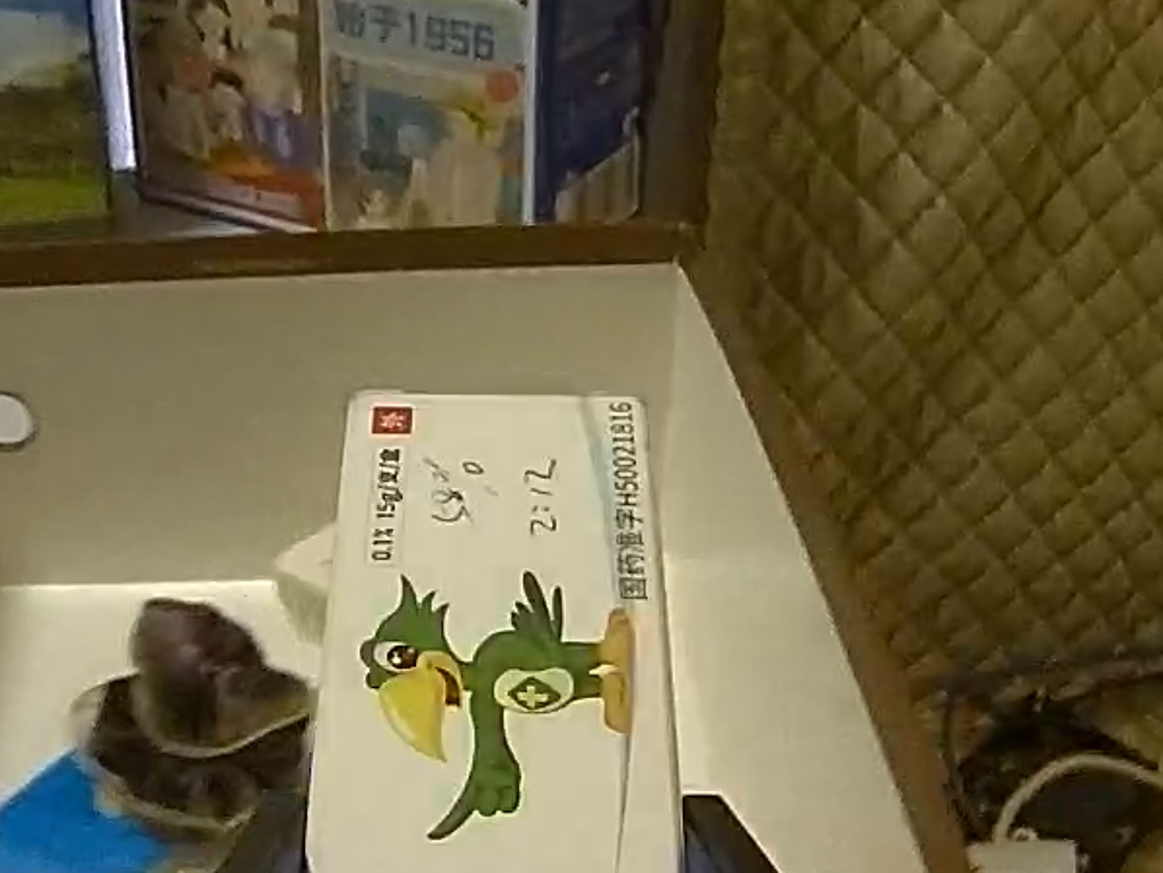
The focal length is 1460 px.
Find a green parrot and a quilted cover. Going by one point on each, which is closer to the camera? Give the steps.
Green parrot: pixel (522, 665), depth: about 14.5 cm
Quilted cover: pixel (1062, 113), depth: about 65.1 cm
Compare the depths: 14.5 < 65.1
Closer: green parrot
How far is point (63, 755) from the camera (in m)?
0.368
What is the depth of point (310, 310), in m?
0.395
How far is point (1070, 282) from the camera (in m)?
0.694
